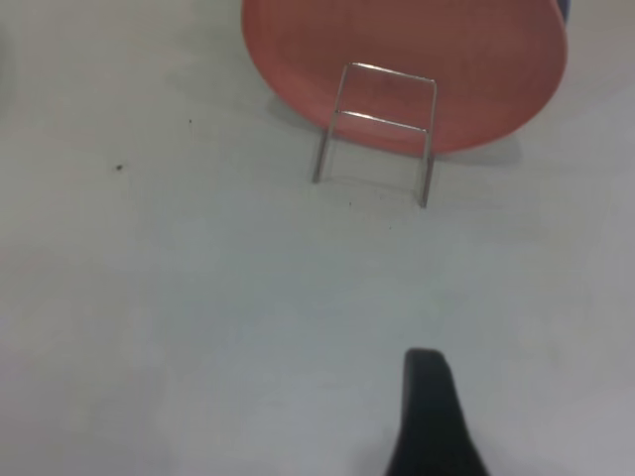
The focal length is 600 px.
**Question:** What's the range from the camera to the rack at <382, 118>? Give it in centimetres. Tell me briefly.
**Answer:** About 45.9 cm from the camera.

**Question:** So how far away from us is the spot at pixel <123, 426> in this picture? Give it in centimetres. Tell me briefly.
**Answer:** Close to 41.0 cm.

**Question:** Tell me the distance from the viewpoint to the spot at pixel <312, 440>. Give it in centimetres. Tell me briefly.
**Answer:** The depth is 40.3 cm.

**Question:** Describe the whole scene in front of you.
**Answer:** A pale, greyish surface with a few small dark specks fills most of the view. Near the top there is a reddish, rounded object, partly cut off by the edge, with a thin metal wire frame in front of it. A blurry dark gripper finger reaches in from the bottom.

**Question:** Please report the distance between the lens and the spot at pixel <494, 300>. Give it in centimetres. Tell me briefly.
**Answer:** Roughly 43.2 cm from the viewpoint.

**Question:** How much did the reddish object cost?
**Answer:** I can't tell from the photo.

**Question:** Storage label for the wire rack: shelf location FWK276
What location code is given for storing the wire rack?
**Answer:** FWK276

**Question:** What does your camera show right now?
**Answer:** A small metal wire rack sits in front of a reddish, rounded object on a pale surface, with a dark gripper finger at the bottom edge.

